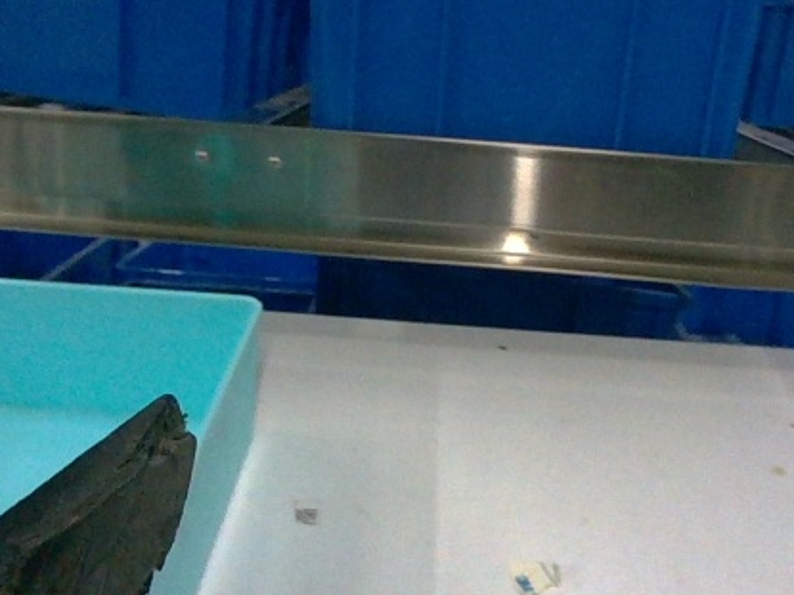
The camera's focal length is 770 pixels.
### Does the TCP fall short of the small paper scrap at (534,580) after 0.16 meters along its heading?
yes

### What horizontal-and-vertical displacement aligns the gripper with the small paper scrap at (534,580)?
right 0.042 meters and down 0.313 meters

